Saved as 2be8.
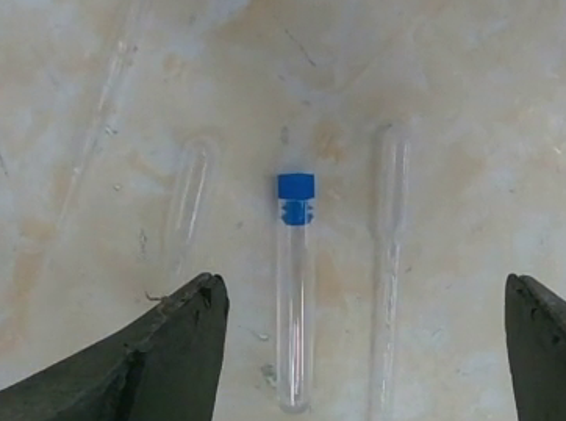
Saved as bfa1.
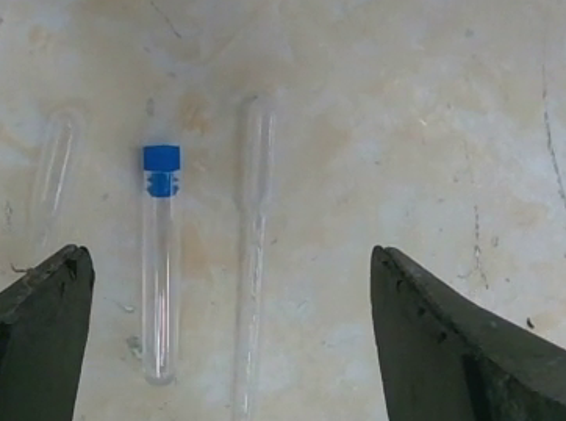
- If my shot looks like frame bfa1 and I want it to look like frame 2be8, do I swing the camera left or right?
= left
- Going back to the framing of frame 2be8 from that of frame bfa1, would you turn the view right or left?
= left
